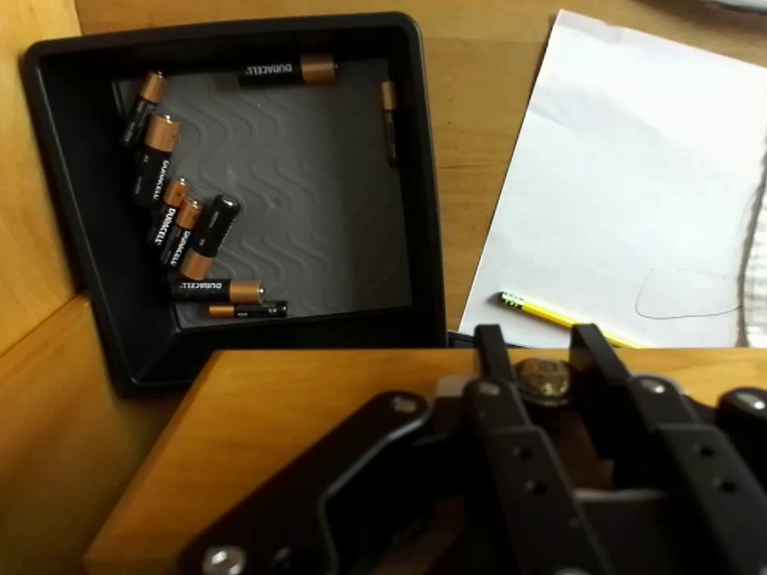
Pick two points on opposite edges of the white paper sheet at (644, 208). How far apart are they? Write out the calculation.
Actual span ≈ 14.6 cm
Edges: (509, 169), (745, 238)
Span in pixels = √((745 - 509)² + (238 - 169)²) = 246 px
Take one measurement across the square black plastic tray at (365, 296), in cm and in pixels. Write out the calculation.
Actual span ≈ 16.9 cm
Edges: (64, 219), (433, 179)
Span in pixels = √((433 - 64)² + (219 - 179)²) = 371 px
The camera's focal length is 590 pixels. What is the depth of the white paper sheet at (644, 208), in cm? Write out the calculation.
Distance from the camera = focal length × actual span / span in pixels = 590 × 14.6 / 246 = 35.0 cm
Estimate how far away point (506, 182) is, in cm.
32.8
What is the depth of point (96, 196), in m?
0.277
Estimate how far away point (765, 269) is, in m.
0.352
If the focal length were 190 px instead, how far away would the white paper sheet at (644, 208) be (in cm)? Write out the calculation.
Distance from the camera = focal length × actual span / span in pixels = 190 × 14.6 / 246 = 11.3 cm
